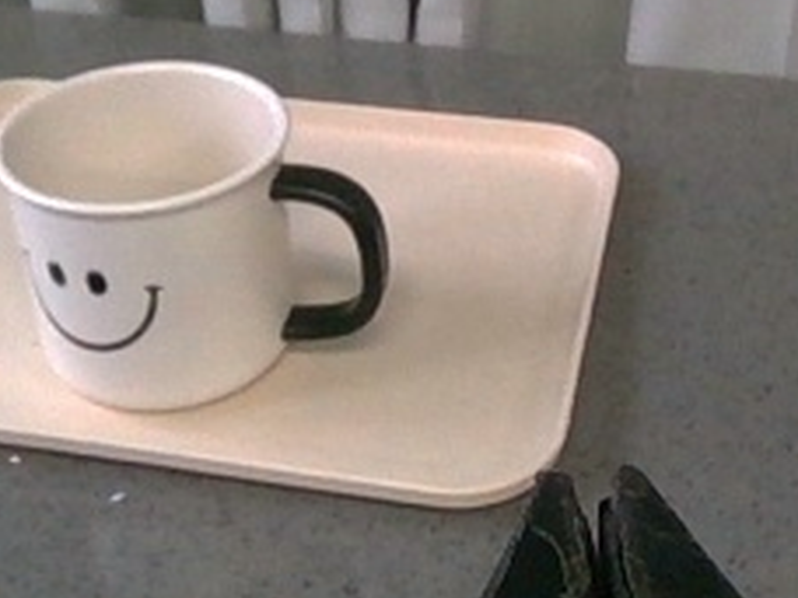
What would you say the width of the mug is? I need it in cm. 10.4 cm
